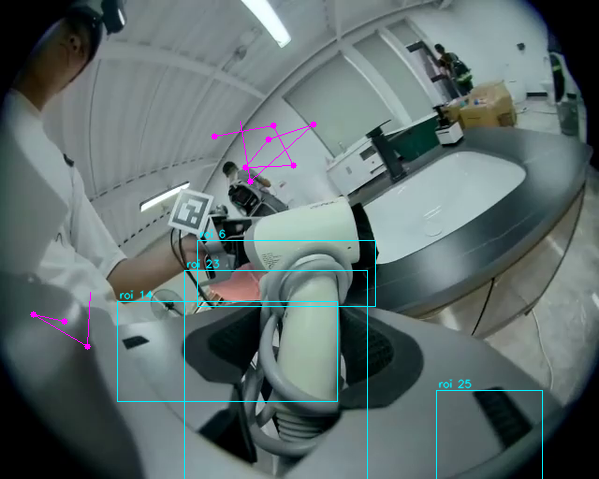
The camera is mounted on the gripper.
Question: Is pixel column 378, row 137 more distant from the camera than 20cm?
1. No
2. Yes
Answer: 2. Yes

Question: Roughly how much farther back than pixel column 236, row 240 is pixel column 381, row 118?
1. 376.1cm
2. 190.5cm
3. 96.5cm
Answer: 2. 190.5cm

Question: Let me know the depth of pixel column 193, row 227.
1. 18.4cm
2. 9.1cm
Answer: 1. 18.4cm

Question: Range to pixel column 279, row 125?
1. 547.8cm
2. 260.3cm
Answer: 2. 260.3cm

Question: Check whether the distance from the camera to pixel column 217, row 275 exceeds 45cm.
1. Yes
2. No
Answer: 2. No

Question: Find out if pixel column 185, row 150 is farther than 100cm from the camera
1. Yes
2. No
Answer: 1. Yes

